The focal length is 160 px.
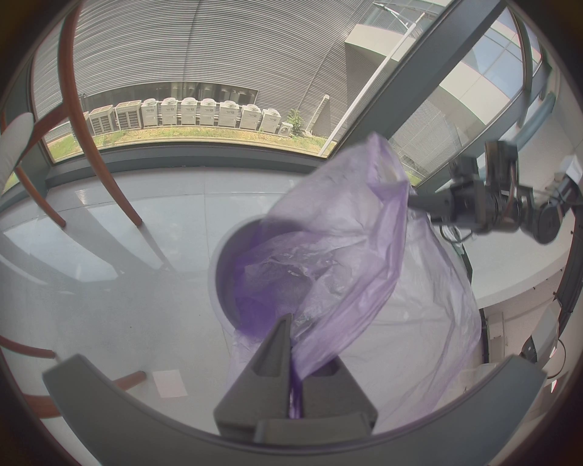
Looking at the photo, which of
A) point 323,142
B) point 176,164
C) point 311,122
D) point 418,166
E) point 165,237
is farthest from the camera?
point 418,166

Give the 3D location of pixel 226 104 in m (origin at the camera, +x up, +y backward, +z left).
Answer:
(0.456, -0.435, 0.232)

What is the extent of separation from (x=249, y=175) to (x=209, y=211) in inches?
9.27

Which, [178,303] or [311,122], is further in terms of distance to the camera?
[311,122]

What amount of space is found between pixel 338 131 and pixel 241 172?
50.7 cm

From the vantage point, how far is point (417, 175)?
128.0 cm

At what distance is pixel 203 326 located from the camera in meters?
0.329

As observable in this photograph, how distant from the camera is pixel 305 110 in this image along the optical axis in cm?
54.7

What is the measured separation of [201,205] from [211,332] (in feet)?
1.252

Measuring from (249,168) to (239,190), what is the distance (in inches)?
5.20

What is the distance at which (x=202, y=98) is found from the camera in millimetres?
385

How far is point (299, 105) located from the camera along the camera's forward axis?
519 mm

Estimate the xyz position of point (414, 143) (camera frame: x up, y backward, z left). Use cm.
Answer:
(63.7, -84.8, -86.7)

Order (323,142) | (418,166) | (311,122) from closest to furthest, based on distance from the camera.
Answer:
(311,122) → (323,142) → (418,166)

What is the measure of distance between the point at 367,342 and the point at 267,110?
96.1 centimetres

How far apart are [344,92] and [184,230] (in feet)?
2.587

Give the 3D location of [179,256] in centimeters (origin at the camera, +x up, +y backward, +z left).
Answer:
(-6.5, -37.8, 31.2)

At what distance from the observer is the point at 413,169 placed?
1.147 m

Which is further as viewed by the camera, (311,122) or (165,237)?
(311,122)

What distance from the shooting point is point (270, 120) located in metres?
0.550

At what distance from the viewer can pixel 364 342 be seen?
480 mm

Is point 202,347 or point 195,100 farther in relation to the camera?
point 195,100

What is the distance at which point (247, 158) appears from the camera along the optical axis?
1.925ft
